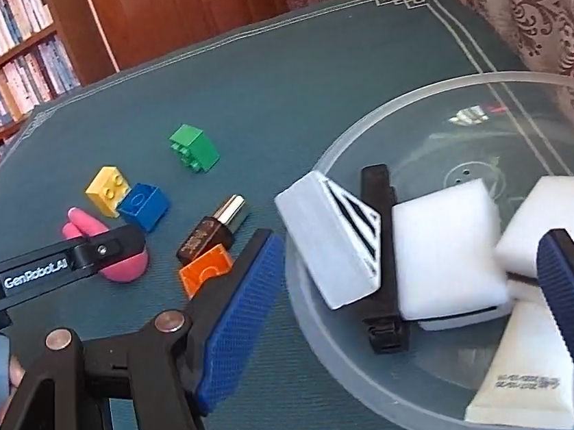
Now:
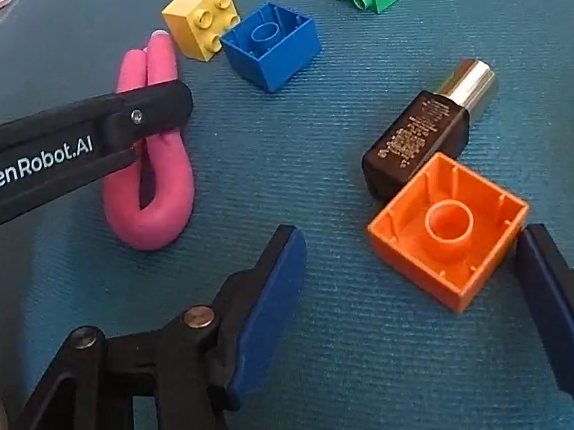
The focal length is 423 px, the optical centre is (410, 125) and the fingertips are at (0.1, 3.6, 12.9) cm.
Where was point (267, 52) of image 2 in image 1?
[139, 210]
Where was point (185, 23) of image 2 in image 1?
[99, 197]
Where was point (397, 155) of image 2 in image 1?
[189, 249]
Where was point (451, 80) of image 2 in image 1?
[222, 208]
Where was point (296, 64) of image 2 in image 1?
[157, 214]
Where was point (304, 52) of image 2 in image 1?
[159, 206]
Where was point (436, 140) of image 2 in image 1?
[206, 239]
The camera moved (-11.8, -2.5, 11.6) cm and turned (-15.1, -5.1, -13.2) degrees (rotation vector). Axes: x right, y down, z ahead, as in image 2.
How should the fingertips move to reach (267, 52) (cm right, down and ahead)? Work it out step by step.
In image 1: (139, 210)
Lens distortion: too large to triangulate
Depth by eye: about 16.2 cm
Right of the camera: about -5.8 cm
Down from the camera: about -2.9 cm
From the fingertips = (right, down, depth) - fingertips = (-5.8, -2.9, 16.2) - (0.1, 3.6, 12.9) = (-5.9, -6.5, 3.3) cm
Between the fingers? no
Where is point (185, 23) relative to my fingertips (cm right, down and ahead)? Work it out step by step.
In image 1: (99, 197)
Lens distortion: too large to triangulate
Depth by eye: about 17.7 cm
Right of the camera: about -10.8 cm
Down from the camera: about -4.9 cm
From the fingertips = (right, down, depth) - fingertips = (-10.8, -4.9, 17.7) - (0.1, 3.6, 12.9) = (-10.9, -8.5, 4.8) cm
Between the fingers? no
